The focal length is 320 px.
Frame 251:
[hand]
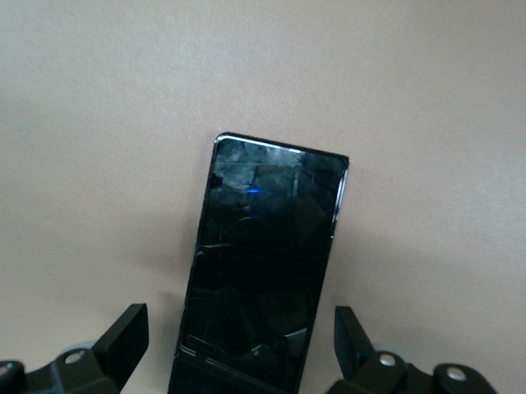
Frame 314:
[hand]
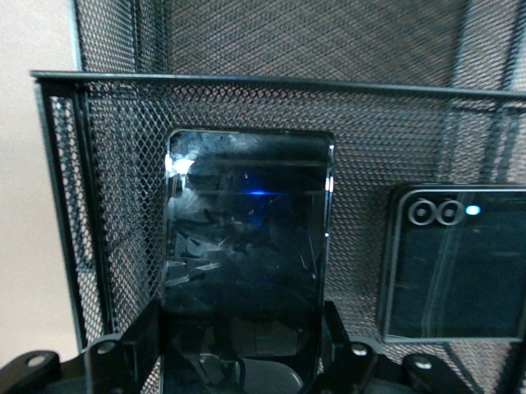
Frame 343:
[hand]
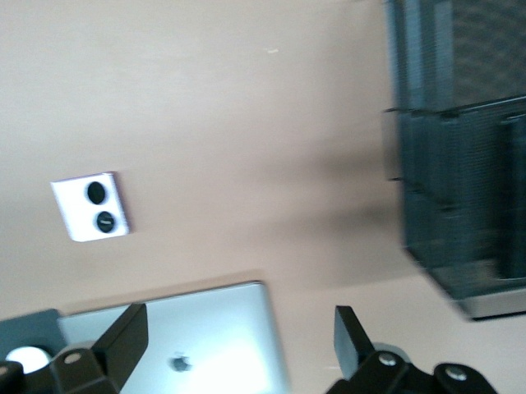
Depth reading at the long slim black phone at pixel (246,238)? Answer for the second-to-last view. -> 14.0 centimeters from the camera.
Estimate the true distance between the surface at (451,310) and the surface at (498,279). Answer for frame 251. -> I get 3.2 centimeters.
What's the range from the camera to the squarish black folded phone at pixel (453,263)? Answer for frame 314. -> About 15.3 centimeters.
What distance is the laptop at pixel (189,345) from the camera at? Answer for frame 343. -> Looks like 47.3 centimeters.
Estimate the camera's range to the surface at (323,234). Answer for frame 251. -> That's 17.1 centimeters.
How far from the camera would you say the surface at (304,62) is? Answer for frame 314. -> 25.8 centimeters, roughly.
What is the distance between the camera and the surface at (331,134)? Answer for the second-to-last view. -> Depth: 13.8 centimeters.
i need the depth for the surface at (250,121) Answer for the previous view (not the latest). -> The camera is 26.8 centimeters from the surface at (250,121).
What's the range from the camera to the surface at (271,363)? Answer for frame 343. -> I'd say 48.2 centimeters.
